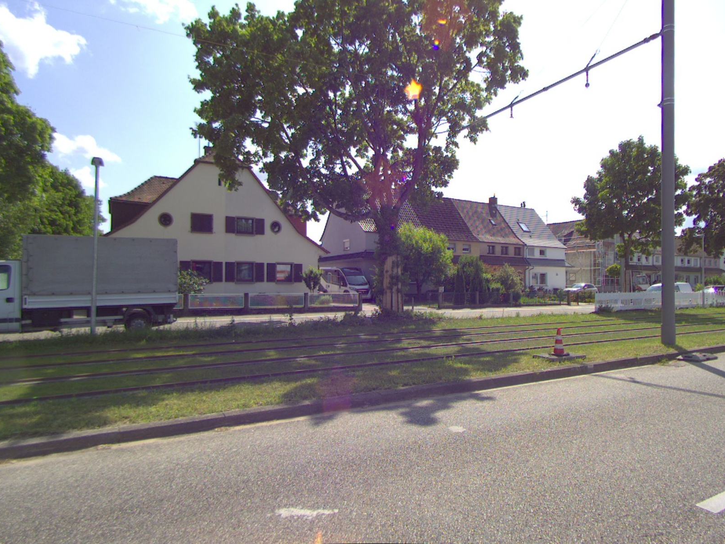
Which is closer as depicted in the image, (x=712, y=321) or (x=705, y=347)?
(x=705, y=347)

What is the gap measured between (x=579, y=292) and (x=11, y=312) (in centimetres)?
3908

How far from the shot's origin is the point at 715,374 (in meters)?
7.27

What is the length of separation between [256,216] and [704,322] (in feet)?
78.7

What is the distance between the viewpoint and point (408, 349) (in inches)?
393

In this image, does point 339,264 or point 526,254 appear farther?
point 526,254

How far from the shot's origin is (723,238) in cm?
3610

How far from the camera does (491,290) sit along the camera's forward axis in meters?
32.1

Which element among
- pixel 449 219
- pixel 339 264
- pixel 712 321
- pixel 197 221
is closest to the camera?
pixel 712 321

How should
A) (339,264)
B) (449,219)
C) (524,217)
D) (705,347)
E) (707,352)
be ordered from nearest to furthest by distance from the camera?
1. (707,352)
2. (705,347)
3. (339,264)
4. (449,219)
5. (524,217)

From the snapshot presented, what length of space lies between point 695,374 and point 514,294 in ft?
84.6

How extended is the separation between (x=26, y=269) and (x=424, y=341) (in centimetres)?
1054

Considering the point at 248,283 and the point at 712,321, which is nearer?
the point at 712,321

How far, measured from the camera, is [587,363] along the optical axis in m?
8.02

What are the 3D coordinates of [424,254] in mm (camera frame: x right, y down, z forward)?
(4960, -1357, 35081)

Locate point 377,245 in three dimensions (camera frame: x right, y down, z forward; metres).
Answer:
(0.64, -1.06, 18.38)

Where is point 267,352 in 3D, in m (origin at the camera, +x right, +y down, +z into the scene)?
(-2.04, 1.66, 9.71)

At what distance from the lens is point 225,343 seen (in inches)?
435

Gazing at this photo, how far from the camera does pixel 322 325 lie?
47.0ft

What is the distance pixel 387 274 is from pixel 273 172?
5821 millimetres

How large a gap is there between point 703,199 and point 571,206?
55.5 ft

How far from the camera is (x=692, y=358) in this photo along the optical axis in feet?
29.0

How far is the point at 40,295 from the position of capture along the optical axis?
12.2 metres
